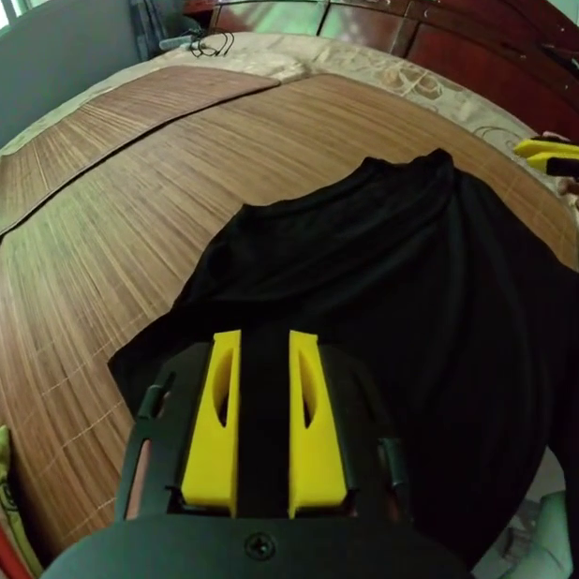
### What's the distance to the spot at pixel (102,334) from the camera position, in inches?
That's 9.8 inches.

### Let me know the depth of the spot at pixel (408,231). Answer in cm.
Estimated at 32.6 centimeters.

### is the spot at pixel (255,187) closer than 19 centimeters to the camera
No

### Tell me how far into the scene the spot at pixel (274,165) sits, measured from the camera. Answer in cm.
It's roughly 40.8 centimeters from the lens.

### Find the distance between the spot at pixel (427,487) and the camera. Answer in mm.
Maybe 174 millimeters.

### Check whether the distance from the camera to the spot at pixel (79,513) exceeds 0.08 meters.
Yes

